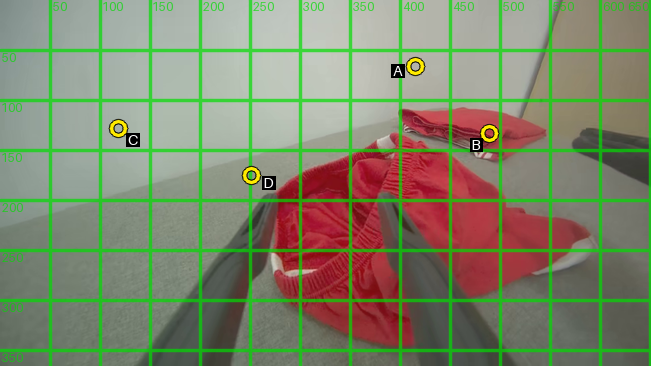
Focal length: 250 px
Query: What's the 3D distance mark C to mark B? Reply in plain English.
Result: They're about 24.0 in apart.
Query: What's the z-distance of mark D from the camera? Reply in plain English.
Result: That's 13.7 in.
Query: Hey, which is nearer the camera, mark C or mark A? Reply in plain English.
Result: Mark C sits closer.
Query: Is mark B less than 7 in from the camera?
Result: Nope.
